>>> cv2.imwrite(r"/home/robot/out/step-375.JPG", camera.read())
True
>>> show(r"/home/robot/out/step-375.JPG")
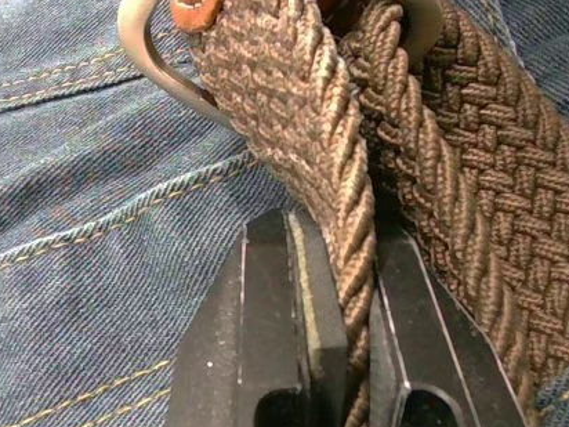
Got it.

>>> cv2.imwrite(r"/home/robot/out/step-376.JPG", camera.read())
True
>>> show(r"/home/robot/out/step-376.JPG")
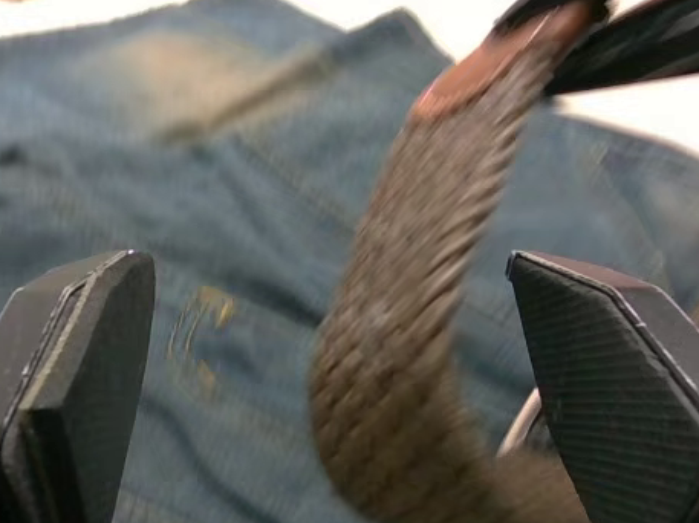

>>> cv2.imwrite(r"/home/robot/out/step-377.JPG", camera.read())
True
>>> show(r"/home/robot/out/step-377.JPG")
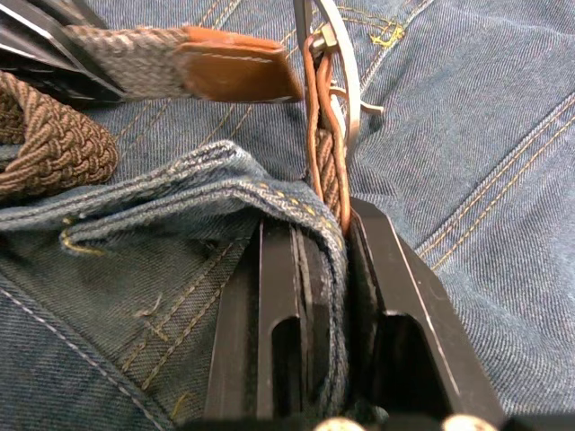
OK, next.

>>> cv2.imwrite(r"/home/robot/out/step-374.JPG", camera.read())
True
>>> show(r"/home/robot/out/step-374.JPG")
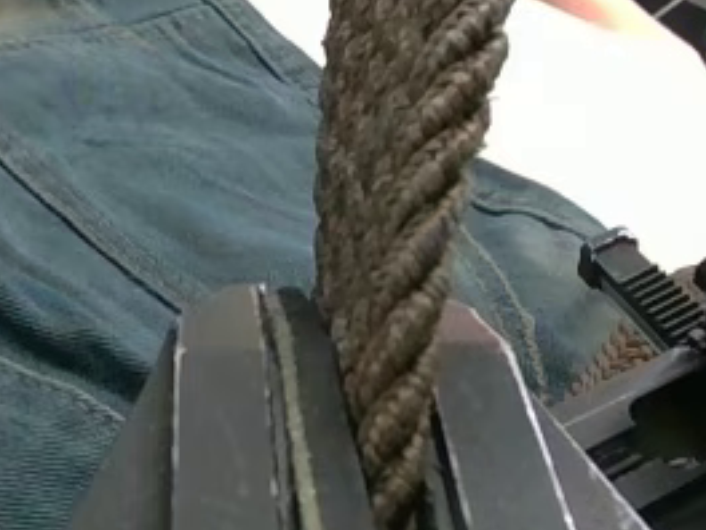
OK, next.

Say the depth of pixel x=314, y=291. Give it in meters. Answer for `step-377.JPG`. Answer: 0.063 meters
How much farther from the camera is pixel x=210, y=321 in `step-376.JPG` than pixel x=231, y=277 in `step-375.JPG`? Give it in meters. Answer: 0.156 meters
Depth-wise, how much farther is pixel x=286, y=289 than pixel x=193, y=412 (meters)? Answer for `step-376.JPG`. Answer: 0.041 meters
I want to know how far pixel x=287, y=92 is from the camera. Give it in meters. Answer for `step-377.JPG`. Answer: 0.116 meters
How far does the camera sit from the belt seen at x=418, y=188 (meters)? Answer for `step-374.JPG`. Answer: 0.069 meters
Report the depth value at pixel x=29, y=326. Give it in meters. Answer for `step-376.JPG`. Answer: 0.065 meters
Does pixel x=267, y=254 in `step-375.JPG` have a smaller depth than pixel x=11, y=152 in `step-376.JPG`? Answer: yes
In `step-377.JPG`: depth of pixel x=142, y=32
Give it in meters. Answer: 0.099 meters
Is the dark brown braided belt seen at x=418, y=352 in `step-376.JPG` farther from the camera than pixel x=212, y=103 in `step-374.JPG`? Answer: no
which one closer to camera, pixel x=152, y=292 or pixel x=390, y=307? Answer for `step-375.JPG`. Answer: pixel x=390, y=307
